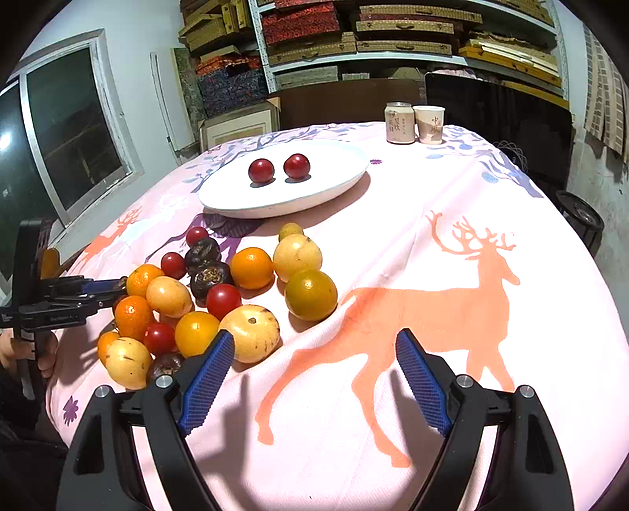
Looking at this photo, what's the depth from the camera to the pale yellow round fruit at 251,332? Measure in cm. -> The camera is 13.9 cm from the pale yellow round fruit at 251,332.
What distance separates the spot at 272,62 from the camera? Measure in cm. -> 105.9 cm.
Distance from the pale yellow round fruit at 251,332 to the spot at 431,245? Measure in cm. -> About 17.1 cm.
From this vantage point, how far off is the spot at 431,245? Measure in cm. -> Estimated at 20.7 cm.
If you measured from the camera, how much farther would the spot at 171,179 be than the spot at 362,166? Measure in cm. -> Around 22.8 cm deeper.
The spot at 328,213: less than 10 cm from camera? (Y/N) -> N.
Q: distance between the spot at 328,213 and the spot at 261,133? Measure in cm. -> My estimate is 134.4 cm.
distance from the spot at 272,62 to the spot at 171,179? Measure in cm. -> The distance is about 115.3 cm.
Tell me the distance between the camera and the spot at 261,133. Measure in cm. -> Roughly 131.2 cm.
